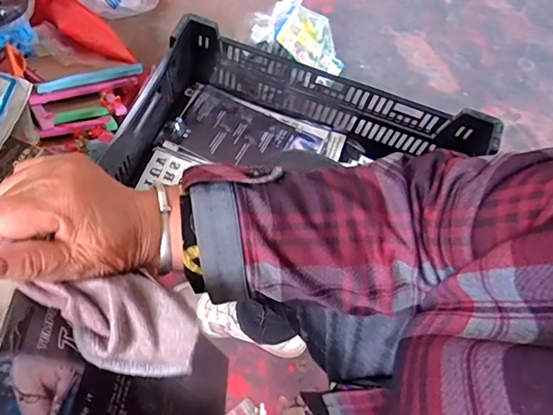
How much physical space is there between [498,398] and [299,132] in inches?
30.92

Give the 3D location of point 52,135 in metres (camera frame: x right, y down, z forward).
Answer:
(-0.392, -0.125, 0.771)

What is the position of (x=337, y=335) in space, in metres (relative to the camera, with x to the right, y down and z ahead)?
(0.052, 0.113, 0.429)

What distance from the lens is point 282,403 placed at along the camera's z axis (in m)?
0.772

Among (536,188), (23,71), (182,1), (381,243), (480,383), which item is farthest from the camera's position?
(182,1)

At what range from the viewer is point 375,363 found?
16.69 inches

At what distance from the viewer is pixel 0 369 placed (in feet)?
0.738

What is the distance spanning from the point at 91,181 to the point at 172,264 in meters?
0.079

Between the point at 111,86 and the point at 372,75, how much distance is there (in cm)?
59.8

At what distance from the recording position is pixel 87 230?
25.6cm

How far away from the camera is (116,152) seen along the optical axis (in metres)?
0.809

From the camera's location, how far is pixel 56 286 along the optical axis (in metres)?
0.254

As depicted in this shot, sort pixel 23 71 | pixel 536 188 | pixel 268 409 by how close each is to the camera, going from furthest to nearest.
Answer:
pixel 23 71 → pixel 268 409 → pixel 536 188

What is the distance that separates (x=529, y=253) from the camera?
9.64 inches

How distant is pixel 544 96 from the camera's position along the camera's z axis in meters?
1.167

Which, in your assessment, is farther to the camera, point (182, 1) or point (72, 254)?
point (182, 1)

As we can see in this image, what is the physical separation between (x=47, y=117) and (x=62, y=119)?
25 mm

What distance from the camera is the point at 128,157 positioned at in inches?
32.60

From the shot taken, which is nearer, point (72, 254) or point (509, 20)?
point (72, 254)

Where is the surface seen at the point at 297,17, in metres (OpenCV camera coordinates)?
(0.036, -0.385, 0.964)

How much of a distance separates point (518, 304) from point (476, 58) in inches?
42.95

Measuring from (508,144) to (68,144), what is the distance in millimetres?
921

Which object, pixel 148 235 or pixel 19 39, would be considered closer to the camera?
pixel 148 235
